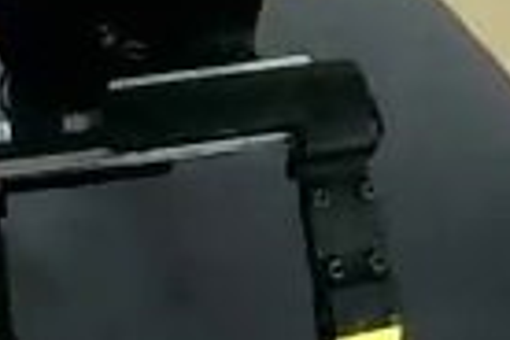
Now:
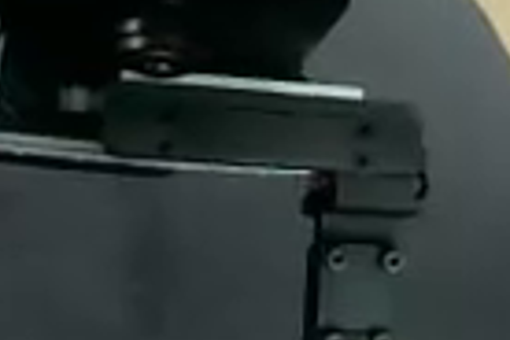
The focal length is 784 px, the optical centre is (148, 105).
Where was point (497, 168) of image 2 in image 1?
[480, 145]
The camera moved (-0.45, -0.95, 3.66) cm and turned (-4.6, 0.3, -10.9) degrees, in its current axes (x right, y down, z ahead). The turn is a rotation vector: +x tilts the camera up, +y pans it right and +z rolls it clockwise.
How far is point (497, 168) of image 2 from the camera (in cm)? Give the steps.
Same point in image 1: (480, 145)
Lens distortion: too large to triangulate
Estimated depth ≈ 43.5 cm
